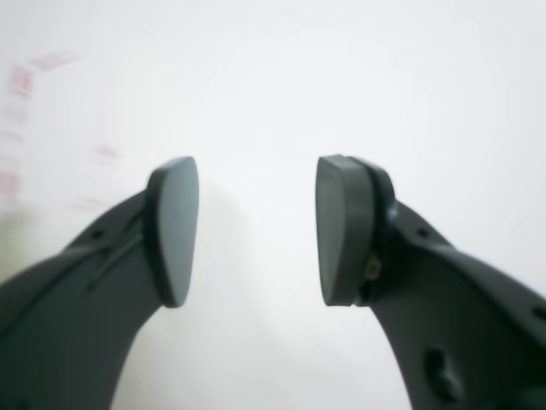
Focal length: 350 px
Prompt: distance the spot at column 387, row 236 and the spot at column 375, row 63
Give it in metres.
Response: 0.177 metres

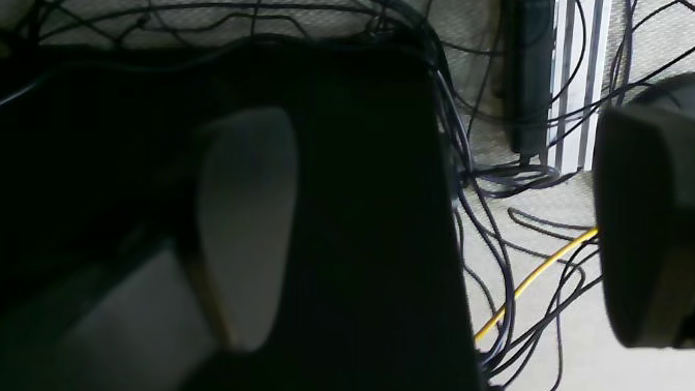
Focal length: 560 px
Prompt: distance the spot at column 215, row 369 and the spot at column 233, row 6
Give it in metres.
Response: 0.457 metres

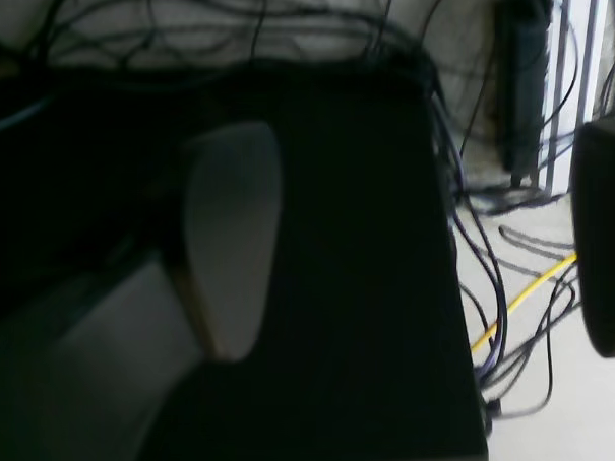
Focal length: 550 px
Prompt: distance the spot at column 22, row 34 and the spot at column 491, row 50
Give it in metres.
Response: 0.534 metres

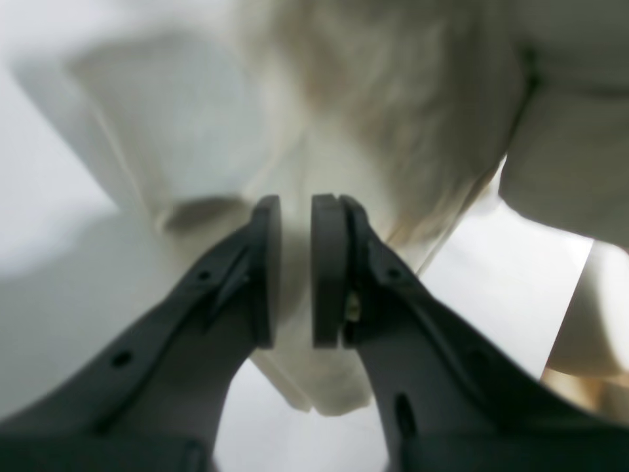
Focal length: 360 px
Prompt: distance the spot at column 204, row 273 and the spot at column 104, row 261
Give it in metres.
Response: 0.049 metres

